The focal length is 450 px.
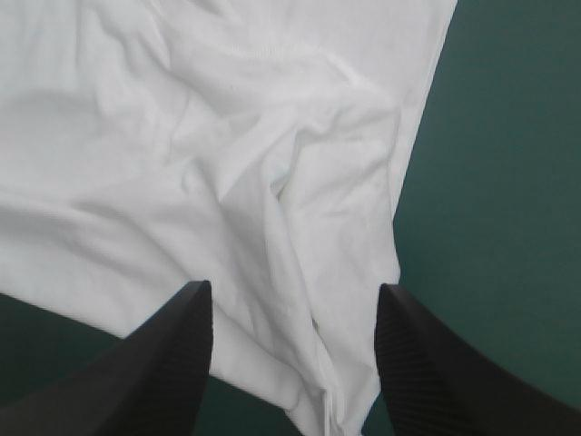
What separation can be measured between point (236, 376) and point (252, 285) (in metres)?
0.07

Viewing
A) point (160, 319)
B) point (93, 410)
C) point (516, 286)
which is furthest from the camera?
point (516, 286)

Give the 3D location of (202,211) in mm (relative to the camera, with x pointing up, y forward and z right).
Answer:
(-10, 319, -62)

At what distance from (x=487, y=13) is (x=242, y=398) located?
0.31m

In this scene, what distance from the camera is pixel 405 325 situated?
0.313ft

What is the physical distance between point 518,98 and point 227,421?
296mm

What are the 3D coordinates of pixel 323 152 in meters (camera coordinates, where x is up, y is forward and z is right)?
(0.031, 0.309, 0.024)

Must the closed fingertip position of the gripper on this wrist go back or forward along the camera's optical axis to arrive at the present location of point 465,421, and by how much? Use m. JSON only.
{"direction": "back", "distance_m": 0.057}

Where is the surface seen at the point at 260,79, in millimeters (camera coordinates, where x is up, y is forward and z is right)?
(83, 316, -20)

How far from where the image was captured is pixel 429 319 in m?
0.10

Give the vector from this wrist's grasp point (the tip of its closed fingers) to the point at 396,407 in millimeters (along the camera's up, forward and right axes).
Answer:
(-16, -19, 23)

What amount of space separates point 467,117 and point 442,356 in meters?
0.24

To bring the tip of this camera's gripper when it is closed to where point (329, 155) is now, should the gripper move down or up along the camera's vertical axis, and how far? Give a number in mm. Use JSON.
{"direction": "up", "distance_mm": 61}

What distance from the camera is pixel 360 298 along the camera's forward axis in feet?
1.00

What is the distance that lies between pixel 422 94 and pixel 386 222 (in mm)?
89

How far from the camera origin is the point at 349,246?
30.7cm

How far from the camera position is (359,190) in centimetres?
30.7

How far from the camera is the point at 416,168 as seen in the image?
30.2cm

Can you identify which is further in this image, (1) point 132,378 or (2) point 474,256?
(2) point 474,256

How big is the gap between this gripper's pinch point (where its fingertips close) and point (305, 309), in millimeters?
194

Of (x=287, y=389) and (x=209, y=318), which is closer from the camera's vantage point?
(x=209, y=318)

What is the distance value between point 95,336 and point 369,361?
0.670 ft

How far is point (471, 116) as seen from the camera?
29.6 cm

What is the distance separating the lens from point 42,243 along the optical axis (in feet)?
1.13

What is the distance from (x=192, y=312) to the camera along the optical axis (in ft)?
0.33

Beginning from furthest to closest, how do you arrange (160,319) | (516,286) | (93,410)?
(516,286), (160,319), (93,410)

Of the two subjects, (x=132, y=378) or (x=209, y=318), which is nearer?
(x=132, y=378)
